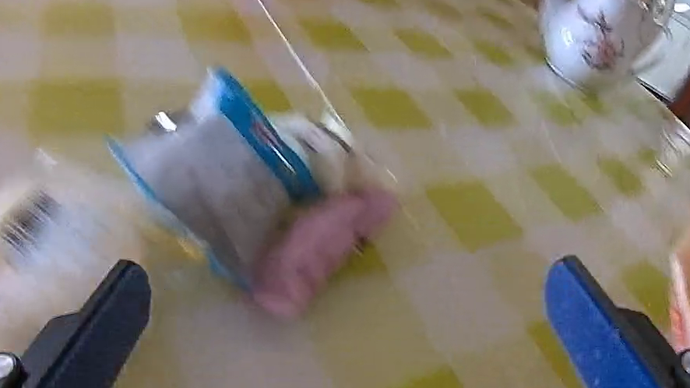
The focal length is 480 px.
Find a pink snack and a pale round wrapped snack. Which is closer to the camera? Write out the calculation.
Pink snack: at (321, 248), depth ≈ 20.3 cm
Pale round wrapped snack: at (40, 233), depth ≈ 13.1 cm
Comparison: 13.1 < 20.3
Answer: pale round wrapped snack
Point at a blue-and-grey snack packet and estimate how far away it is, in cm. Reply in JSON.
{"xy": [227, 171], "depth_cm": 19.1}
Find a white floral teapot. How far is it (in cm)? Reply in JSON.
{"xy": [601, 30], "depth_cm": 53.1}
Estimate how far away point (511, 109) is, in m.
0.45
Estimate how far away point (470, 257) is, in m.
0.26
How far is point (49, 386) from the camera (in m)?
0.06
